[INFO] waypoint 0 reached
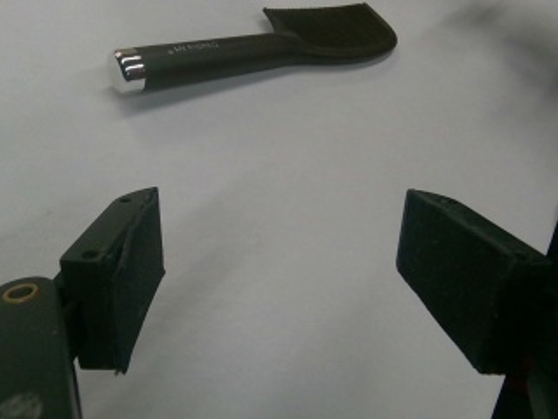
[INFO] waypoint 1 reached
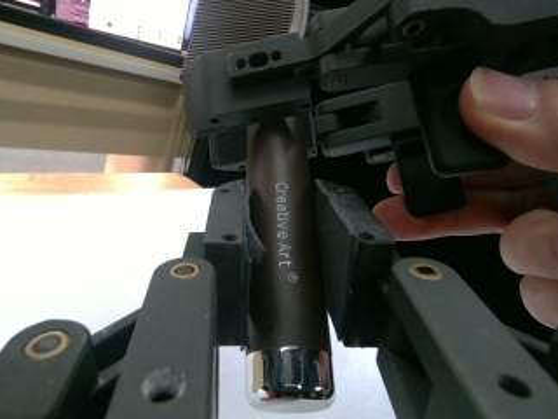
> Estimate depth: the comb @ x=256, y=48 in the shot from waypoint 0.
~20.5 cm
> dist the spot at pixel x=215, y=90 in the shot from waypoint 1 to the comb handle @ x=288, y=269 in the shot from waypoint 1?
~5.9 cm
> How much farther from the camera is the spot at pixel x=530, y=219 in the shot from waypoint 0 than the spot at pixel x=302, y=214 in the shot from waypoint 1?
16.0 cm
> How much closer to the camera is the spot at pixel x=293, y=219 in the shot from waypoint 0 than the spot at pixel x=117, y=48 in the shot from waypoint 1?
117.9 cm
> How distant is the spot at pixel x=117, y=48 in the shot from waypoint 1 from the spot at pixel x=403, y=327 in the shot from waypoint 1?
~156.2 cm
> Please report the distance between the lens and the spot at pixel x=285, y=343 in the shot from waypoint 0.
~15.0 cm
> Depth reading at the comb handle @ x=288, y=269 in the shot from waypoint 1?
~8.7 cm
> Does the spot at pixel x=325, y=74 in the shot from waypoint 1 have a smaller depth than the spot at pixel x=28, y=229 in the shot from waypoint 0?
Yep
